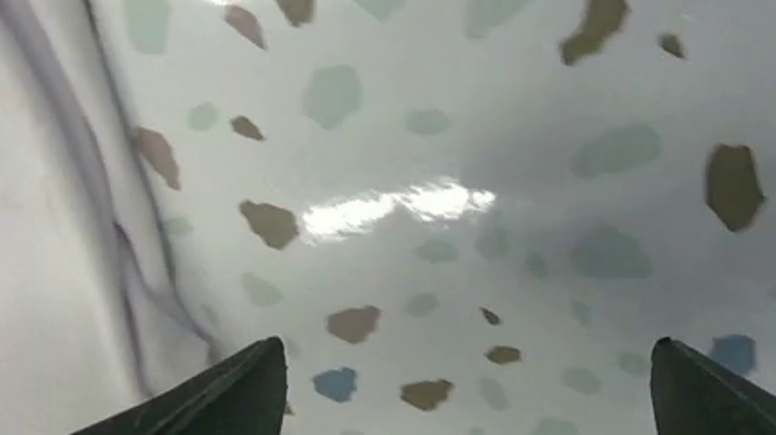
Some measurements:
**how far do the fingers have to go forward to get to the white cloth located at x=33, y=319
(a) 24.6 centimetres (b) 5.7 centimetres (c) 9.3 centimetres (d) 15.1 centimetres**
b

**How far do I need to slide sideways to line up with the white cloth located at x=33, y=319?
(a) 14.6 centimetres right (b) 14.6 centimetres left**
b

